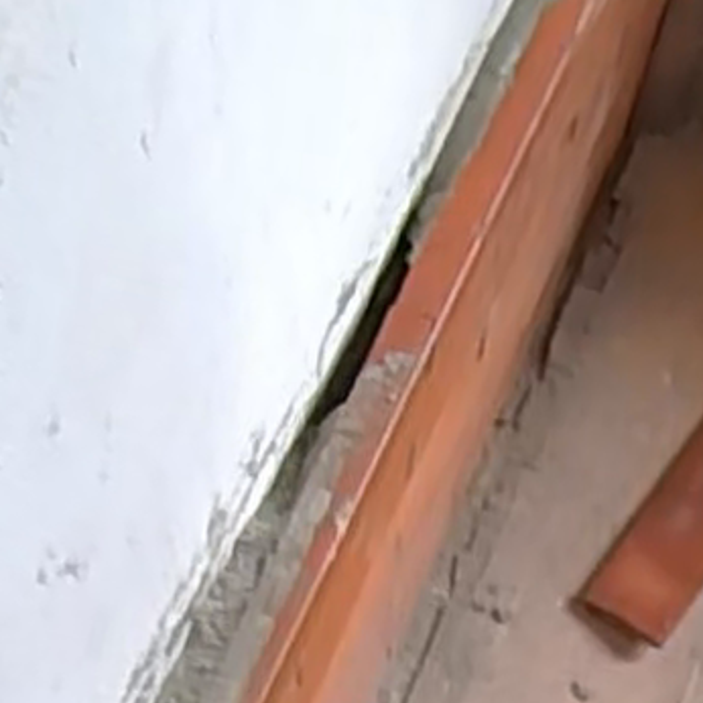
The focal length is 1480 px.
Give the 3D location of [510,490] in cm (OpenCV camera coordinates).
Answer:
(12.5, 11.0, 117.0)

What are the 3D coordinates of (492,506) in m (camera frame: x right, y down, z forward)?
(0.110, 0.122, 1.166)

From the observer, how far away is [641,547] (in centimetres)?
113.6

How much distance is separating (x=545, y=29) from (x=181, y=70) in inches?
14.58

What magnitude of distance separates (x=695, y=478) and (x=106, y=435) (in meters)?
0.86

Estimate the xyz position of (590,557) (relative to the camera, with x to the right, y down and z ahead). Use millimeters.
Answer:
(181, 157, 1134)

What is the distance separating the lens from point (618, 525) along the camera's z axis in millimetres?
1147

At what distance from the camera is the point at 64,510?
35.8 centimetres

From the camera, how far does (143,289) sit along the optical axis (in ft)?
1.15

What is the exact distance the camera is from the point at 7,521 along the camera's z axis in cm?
32.6

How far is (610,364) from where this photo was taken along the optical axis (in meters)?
1.22

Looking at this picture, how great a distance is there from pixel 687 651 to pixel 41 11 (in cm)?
94.9

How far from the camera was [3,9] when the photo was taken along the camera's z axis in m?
0.23

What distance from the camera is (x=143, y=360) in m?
0.37

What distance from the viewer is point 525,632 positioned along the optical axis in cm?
111.0
